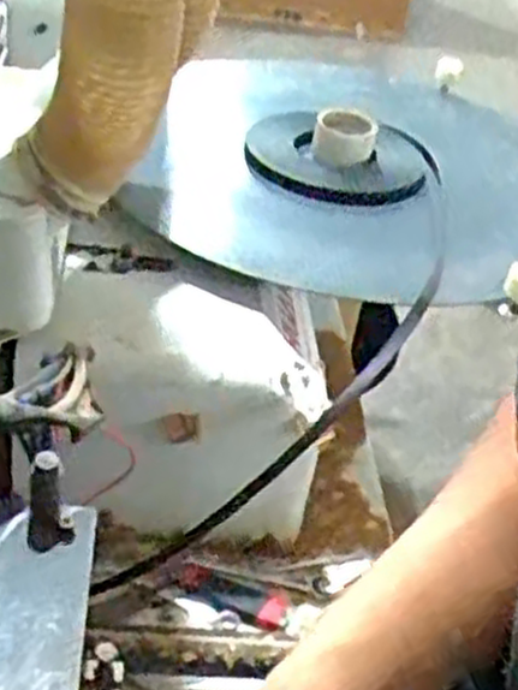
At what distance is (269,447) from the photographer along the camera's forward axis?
1.053m

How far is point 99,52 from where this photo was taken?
78.7 cm

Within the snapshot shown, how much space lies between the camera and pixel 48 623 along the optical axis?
673 millimetres

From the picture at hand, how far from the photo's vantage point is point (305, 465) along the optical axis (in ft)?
3.628

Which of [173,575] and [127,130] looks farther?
[173,575]

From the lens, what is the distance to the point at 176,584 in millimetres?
1102

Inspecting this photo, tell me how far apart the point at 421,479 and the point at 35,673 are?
4.596 feet

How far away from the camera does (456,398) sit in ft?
7.173

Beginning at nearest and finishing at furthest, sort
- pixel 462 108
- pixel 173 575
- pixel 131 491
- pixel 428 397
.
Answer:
pixel 131 491 → pixel 173 575 → pixel 462 108 → pixel 428 397

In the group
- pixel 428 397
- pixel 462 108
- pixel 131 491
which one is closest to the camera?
pixel 131 491

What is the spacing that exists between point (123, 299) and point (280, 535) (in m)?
0.339

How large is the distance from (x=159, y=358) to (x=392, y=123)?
1.885 ft

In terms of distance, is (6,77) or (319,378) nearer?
(319,378)

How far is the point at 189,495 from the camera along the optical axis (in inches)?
40.75

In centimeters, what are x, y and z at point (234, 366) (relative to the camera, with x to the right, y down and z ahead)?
(-2.6, 2.2, 104.2)

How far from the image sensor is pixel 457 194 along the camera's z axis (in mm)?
1283

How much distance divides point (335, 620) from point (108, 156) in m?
0.564

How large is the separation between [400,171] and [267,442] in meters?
0.478

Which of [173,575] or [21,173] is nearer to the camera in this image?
[21,173]

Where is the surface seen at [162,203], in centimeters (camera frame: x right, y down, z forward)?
(-11.7, -17.2, 115.9)

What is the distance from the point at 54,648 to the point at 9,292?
412 millimetres

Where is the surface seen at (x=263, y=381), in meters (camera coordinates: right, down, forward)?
(0.005, 0.039, 1.033)

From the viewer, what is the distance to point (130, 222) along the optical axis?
1.156 meters
